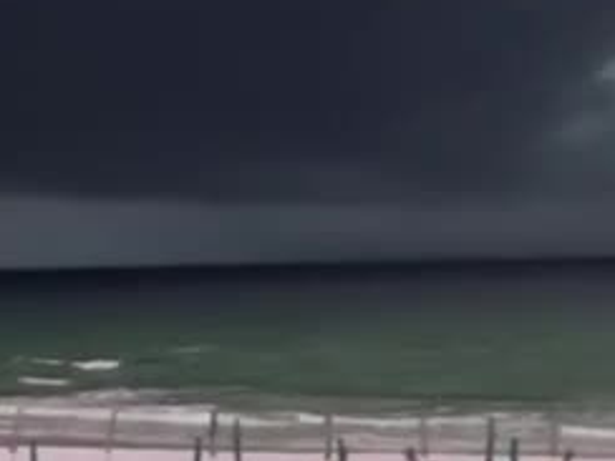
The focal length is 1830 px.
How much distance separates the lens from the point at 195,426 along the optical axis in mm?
38943

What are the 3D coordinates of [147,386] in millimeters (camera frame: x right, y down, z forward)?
(-4522, 4429, 51766)

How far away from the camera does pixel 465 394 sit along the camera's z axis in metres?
50.5

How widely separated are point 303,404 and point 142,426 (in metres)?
8.48

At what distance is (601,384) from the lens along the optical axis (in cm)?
5400

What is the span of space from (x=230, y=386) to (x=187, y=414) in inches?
387

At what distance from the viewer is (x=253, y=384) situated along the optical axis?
53231mm

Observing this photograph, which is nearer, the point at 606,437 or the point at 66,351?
the point at 606,437

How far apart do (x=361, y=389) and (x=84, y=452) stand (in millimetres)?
20125

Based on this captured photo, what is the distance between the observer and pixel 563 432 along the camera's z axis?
1515 inches

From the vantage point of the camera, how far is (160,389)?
50989 mm

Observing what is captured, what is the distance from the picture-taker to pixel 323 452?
32.4 meters

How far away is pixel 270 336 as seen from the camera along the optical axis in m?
72.9

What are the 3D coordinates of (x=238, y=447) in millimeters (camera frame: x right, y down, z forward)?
(-1089, 3419, 28905)

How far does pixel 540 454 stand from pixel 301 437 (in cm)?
598

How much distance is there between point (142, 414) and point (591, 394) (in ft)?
46.8

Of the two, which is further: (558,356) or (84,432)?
(558,356)

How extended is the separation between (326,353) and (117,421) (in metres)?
24.7

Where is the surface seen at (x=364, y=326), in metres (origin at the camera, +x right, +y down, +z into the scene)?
(2.39, 4.07, 78.43)

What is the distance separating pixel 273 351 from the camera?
215ft
